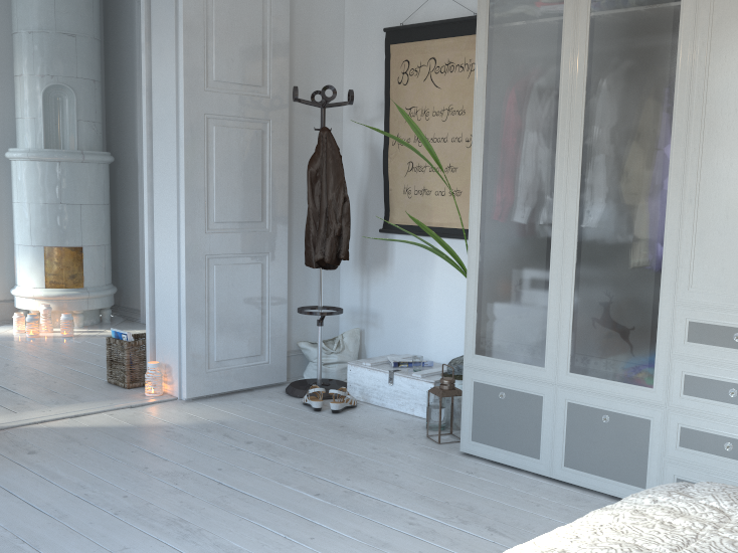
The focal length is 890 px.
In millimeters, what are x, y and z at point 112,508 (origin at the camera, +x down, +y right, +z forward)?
(819, -905, 3157)

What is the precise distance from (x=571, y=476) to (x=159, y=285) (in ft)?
8.12

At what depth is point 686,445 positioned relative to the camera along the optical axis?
3.09 meters

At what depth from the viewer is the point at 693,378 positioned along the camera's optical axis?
306cm

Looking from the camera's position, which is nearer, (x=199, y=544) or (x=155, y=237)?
(x=199, y=544)

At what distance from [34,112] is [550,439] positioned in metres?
4.91

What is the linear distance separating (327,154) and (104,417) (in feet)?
5.74

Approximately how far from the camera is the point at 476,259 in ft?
12.3

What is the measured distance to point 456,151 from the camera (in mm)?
4709

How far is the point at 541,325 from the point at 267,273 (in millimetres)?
2147

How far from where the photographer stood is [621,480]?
3284 mm

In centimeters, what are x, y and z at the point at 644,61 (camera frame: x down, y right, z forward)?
(-147, 190, 612)

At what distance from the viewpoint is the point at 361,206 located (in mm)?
5304

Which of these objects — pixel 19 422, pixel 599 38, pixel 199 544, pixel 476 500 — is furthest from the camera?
pixel 599 38

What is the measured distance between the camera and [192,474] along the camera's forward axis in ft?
11.6

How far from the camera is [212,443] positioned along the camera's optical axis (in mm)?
3962

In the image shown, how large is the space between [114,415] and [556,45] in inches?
165

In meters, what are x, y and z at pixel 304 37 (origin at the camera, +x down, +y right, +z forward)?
(-1.34, -0.36, 5.13)

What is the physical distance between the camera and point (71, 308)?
6.86 meters

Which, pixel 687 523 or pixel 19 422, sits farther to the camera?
pixel 19 422

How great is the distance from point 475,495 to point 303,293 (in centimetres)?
223

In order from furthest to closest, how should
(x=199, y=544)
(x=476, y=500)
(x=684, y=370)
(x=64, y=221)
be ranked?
(x=64, y=221) → (x=476, y=500) → (x=684, y=370) → (x=199, y=544)
